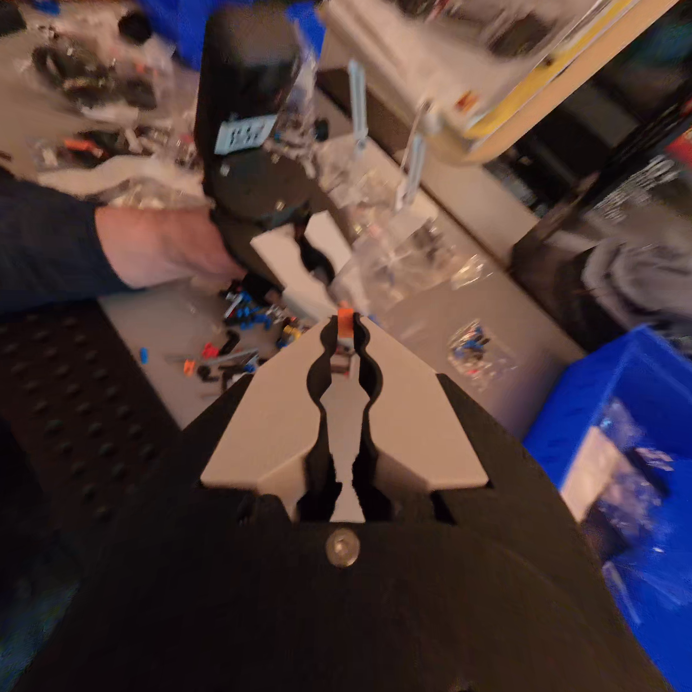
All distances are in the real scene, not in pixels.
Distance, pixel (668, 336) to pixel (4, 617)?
79.2 cm

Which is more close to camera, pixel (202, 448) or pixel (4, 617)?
Pixel (202, 448)

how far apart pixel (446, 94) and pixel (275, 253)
24.7 cm

